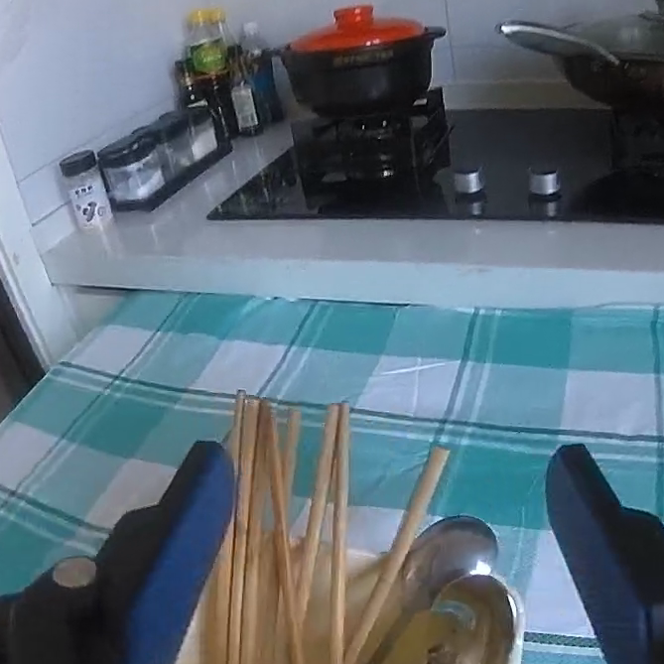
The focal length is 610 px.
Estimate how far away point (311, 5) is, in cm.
105.2
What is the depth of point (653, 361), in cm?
49.4
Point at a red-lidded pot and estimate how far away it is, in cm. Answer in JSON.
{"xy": [360, 65], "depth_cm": 75.5}
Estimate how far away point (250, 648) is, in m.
0.24
